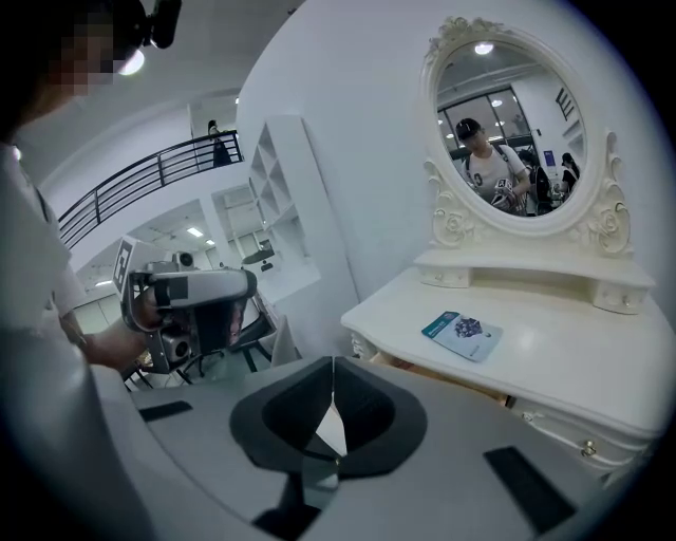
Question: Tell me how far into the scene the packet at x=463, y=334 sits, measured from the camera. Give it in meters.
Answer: Depth: 0.275 m.

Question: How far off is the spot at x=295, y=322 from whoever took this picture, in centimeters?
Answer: It's 96.7 cm away.

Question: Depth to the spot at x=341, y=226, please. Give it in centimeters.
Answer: Approximately 104.4 cm.

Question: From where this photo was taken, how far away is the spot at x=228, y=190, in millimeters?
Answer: 2342 mm from the camera.

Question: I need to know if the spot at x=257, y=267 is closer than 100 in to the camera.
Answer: yes

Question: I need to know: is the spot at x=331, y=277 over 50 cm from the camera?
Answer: yes

